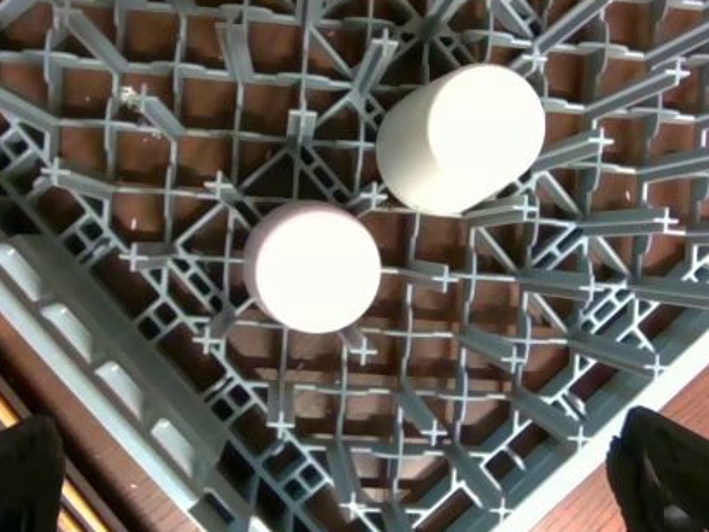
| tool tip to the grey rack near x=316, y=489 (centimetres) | 27.9 |
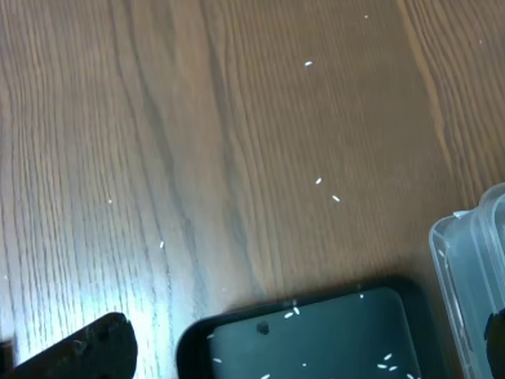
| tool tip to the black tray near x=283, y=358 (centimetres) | 25.4 |
